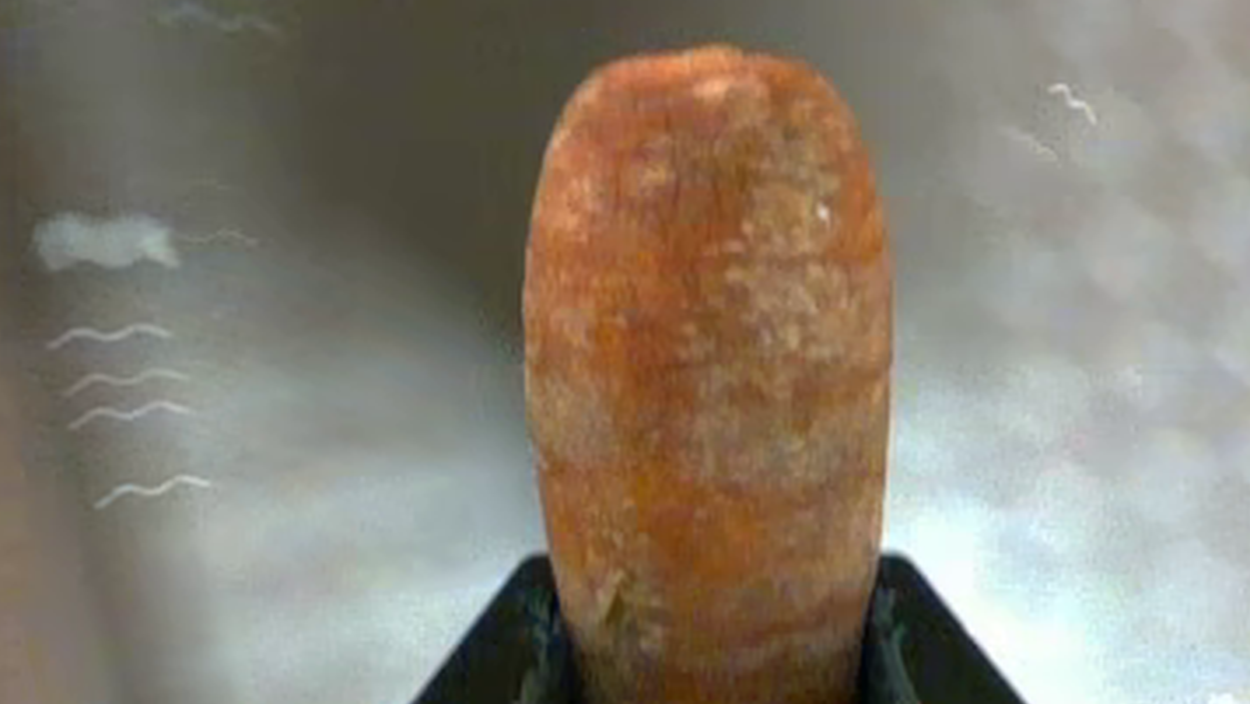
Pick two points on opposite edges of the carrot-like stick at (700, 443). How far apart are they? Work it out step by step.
Real size ≈ 2.4 cm
Opposite edges: (533, 443), (884, 443)
Size in the image = 884 - 533 = 351 px
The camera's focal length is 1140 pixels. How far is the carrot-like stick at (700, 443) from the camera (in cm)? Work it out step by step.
Distance from the camera = focal length * real size / size in the image = 1140 * 2.4 / 351 = 7.8 cm
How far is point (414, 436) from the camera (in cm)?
16.1
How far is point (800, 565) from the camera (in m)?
0.076
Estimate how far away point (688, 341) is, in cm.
7.3
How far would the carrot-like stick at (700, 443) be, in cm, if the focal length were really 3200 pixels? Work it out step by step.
Distance from the camera = focal length * real size / size in the image = 3200 * 2.4 / 351 = 21.9 cm
